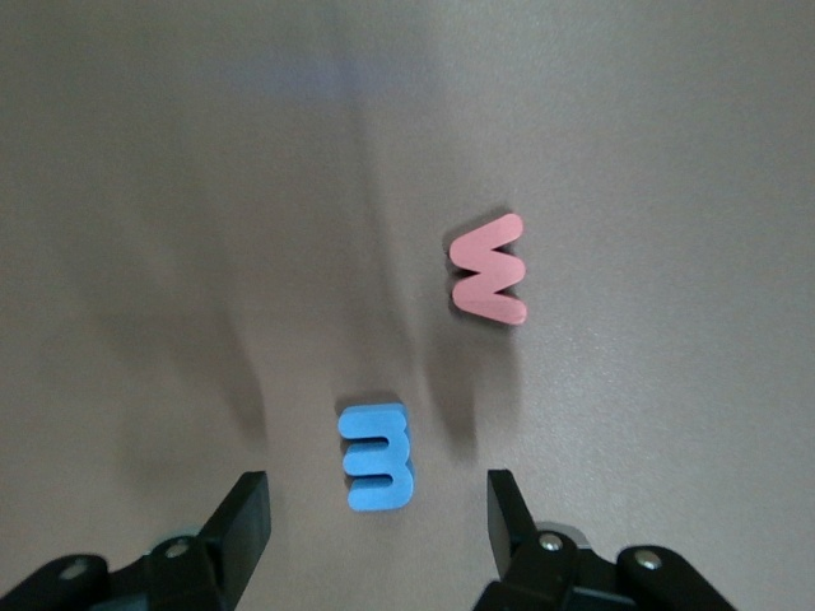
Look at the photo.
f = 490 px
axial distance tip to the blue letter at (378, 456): 1.1 cm
